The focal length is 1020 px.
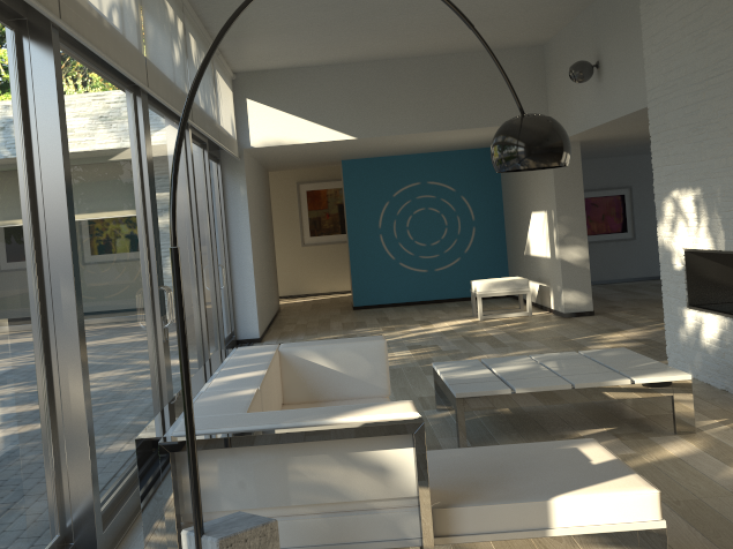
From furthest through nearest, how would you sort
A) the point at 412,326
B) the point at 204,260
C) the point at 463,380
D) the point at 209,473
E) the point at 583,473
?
the point at 412,326
the point at 204,260
the point at 463,380
the point at 583,473
the point at 209,473

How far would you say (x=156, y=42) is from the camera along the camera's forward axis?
6113 mm

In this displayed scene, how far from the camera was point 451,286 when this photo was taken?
1503 cm

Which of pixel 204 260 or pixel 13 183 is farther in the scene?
pixel 204 260

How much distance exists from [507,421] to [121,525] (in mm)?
2608

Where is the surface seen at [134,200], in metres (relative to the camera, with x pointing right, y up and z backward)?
(-1.23, 0.40, -5.37)

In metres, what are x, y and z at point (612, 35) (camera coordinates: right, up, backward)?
(2.08, 2.04, -8.83)

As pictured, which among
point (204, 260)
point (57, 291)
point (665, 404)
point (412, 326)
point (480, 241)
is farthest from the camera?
point (480, 241)

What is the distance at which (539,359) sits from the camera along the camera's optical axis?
6419mm

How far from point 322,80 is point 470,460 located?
328 inches

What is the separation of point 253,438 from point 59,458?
1.24 m

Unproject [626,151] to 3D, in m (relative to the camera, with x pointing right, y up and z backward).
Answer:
(3.67, 1.75, -14.79)

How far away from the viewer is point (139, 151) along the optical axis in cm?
557

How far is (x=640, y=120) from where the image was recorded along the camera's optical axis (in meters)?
9.37

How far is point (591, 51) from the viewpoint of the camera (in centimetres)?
953

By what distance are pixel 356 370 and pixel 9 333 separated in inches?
79.6

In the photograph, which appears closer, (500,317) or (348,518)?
(348,518)

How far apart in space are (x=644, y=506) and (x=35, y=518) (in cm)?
203

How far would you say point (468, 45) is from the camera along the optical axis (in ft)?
36.2

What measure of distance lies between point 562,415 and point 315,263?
12825 mm

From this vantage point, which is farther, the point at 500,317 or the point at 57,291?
the point at 500,317

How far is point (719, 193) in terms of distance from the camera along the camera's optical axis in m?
6.36

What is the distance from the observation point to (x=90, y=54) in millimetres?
4551
